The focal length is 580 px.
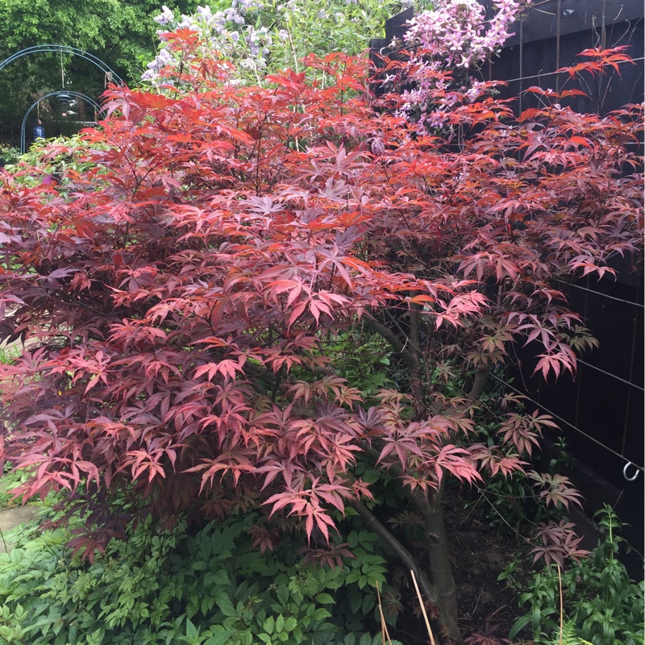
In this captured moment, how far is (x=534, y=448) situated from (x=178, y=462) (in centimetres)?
191

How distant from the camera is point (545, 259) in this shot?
7.14 feet

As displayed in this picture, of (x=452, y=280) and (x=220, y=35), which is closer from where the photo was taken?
(x=452, y=280)

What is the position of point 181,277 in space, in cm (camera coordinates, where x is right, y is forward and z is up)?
(-46, 188, 15)

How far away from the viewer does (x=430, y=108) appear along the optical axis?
3.70 m

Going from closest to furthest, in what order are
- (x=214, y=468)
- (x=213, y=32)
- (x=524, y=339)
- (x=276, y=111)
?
(x=214, y=468) → (x=276, y=111) → (x=524, y=339) → (x=213, y=32)

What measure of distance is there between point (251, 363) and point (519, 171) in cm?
165

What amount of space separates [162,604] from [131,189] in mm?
1556

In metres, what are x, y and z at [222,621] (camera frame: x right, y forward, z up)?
(-0.37, 2.14, -1.10)

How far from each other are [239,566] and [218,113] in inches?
71.4

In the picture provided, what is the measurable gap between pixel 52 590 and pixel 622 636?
2.19m

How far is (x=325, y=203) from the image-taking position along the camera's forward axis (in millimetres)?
1804

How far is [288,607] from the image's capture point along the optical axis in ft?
6.98

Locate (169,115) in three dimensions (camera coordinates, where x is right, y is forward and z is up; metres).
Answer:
(-0.58, 2.19, 0.78)

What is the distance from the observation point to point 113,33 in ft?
59.5

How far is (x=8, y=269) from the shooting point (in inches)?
79.3

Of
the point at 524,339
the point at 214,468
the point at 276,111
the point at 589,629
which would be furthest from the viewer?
the point at 524,339

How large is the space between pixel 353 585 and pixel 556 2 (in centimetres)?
277

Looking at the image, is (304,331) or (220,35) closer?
(304,331)

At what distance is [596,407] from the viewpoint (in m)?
2.54

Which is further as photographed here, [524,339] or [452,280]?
[524,339]

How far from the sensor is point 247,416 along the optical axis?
1.73 m

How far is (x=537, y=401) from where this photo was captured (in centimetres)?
294
